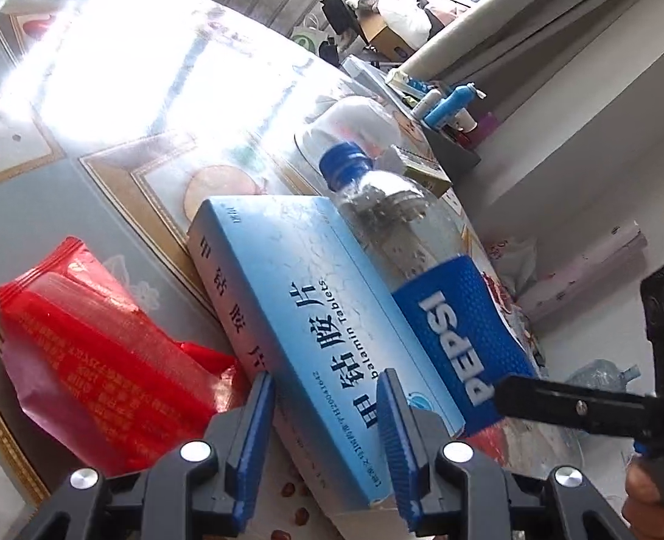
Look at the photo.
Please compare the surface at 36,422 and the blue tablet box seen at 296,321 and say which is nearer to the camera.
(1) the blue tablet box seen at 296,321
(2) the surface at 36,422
2
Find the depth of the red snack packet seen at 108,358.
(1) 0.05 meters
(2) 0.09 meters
2
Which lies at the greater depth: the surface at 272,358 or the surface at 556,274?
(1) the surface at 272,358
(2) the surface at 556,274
2
